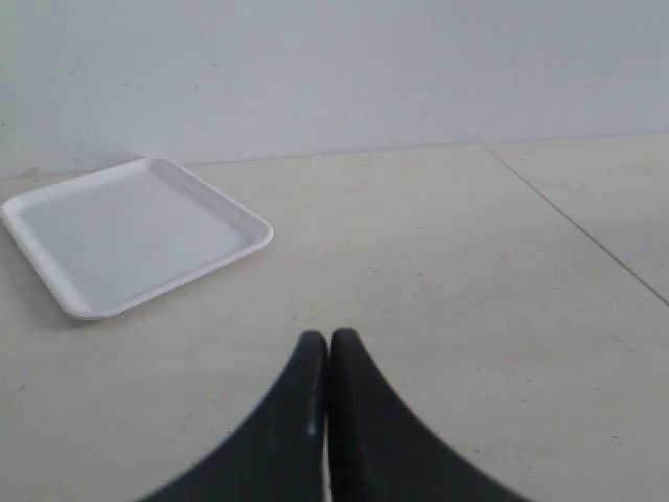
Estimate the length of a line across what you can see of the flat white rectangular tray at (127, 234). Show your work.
Real span ≈ 19.7 cm
Edges: (34, 270), (214, 188)
Span in the image = √((214 - 34)² + (270 - 188)²) = 198 px
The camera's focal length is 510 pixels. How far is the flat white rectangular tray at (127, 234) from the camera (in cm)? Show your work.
Distance = focal length × real span / span in the image = 510 × 19.7 / 198 = 50.7 cm
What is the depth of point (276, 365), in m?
0.372
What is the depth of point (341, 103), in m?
0.662
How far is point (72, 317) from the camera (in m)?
0.414
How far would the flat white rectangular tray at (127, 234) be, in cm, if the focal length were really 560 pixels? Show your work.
Distance = focal length × real span / span in the image = 560 × 19.7 / 198 = 55.7 cm
